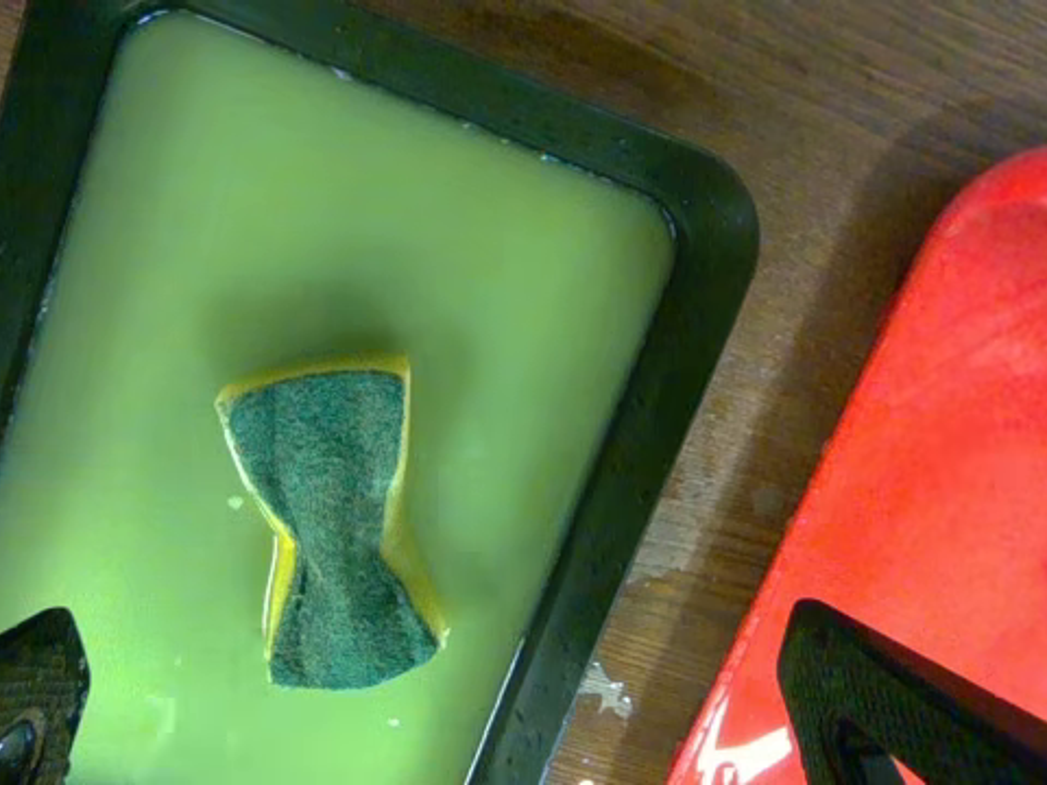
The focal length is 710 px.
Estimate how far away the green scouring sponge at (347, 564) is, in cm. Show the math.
Physical size ~ 9.3 cm
Edge pixels: (308, 366), (372, 685)
Apparent size = sqrt((372 - 308)**2 + (685 - 366)**2) = 325 px
Distance = focal length * physical size / apparent size = 710 * 9.3 / 325 = 20.3 cm
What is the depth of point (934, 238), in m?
0.227
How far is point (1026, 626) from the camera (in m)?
0.261
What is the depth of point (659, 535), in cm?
24.3
